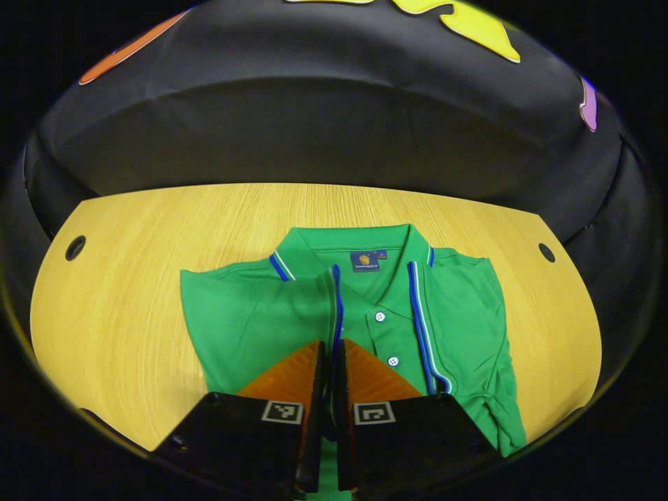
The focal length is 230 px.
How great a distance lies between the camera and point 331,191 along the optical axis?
29.6 centimetres

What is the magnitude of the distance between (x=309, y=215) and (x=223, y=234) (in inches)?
4.06

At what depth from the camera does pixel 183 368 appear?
117 millimetres

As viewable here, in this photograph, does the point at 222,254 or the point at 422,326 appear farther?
the point at 222,254

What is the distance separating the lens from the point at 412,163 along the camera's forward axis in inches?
11.08

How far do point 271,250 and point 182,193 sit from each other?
0.196m

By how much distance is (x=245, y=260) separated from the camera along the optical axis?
203mm

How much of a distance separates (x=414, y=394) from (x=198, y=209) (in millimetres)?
302

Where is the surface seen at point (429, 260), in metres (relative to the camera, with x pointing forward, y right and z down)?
(0.221, 0.101, 0.012)

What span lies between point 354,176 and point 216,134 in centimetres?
20.2

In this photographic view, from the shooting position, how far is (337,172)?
0.292 m

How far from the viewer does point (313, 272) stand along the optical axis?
19.7cm

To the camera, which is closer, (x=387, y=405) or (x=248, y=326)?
(x=387, y=405)

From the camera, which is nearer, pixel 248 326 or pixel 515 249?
pixel 248 326

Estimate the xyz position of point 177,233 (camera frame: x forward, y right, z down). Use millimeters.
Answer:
(213, -183, -24)

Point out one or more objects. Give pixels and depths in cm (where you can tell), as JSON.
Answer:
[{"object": "wooden worktop", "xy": [118, 299]}, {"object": "button placket", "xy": [383, 334], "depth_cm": 16.7}, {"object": "green shirt", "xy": [243, 327], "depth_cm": 15.6}]

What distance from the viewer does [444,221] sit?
0.283 meters

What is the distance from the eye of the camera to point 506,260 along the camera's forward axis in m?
0.240
